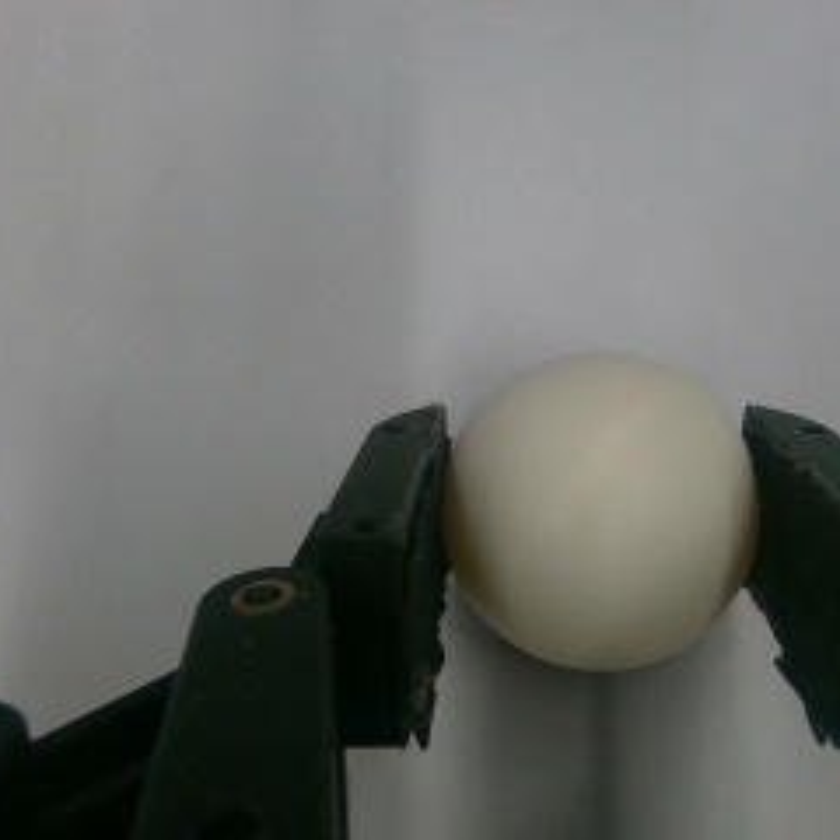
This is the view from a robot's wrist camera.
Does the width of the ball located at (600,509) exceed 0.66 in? yes
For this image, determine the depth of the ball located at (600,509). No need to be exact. 0.07 m
